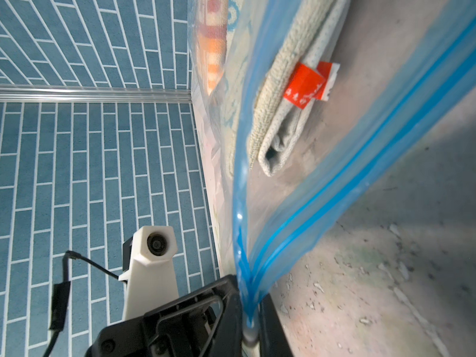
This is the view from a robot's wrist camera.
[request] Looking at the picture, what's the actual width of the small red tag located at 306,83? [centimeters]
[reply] 1.4 cm
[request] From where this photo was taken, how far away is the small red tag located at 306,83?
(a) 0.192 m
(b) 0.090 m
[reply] (b) 0.090 m
